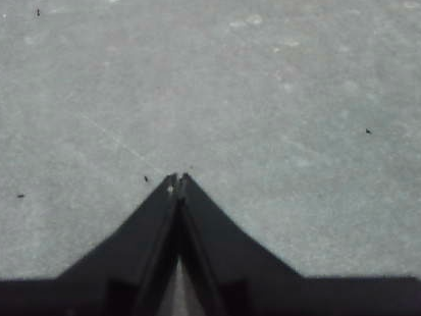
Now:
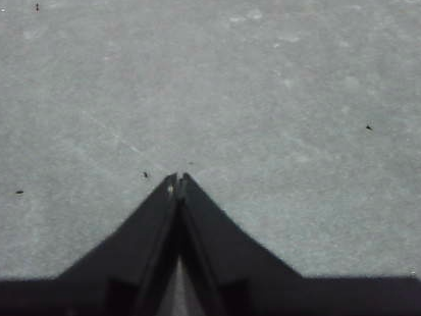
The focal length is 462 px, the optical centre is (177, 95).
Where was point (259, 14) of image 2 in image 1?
[259, 19]
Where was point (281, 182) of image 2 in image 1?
[281, 186]
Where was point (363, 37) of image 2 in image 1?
[362, 41]
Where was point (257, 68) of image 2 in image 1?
[257, 73]
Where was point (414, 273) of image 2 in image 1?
[414, 276]
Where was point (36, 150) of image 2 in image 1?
[37, 154]
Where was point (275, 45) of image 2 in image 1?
[275, 50]
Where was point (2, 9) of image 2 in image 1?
[3, 15]
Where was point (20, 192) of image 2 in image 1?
[21, 196]
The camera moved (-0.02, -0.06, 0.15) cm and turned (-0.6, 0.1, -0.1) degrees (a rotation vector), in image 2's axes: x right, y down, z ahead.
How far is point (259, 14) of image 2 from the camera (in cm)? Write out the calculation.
In image 1: (259, 19)
Lens distortion: small
Without the rotation = (259, 19) rotated by (0.6, -0.1, 0.1) degrees = (258, 14)
Disparity in x = 258 - 259 = -1 px, too small to triangulate
Depth ≈ 42.8 cm
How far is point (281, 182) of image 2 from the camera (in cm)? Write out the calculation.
In image 1: (281, 186)
Lens distortion: small
Without the rotation = (281, 186) rotated by (0.6, -0.1, 0.1) degrees = (280, 181)
Disparity in x = 280 - 281 = -1 px, too small to triangulate
Depth ≈ 26.3 cm
